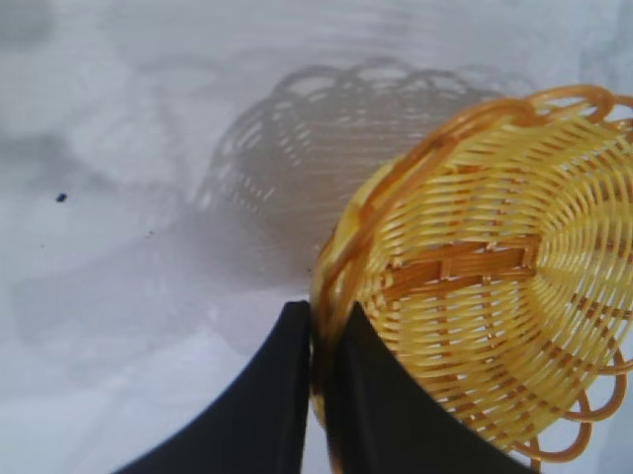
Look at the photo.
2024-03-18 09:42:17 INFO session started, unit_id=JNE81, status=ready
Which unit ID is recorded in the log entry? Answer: The unit ID is JNE81.
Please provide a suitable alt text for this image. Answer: Yellow woven basket at the tips of a dark gripper over a pale surface.
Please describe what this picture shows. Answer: A yellow woven basket with an orange-brown looped rim is seen close up beside dark gripper fingers, above a pale surface on which a shadow falls.
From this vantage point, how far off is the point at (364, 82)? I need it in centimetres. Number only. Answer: 19
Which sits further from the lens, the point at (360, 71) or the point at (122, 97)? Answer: point at (360, 71)
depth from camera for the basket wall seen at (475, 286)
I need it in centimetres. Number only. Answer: 19
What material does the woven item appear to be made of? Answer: It appears to be made of wicker or a similar woven, cane-like material, possibly plastic.
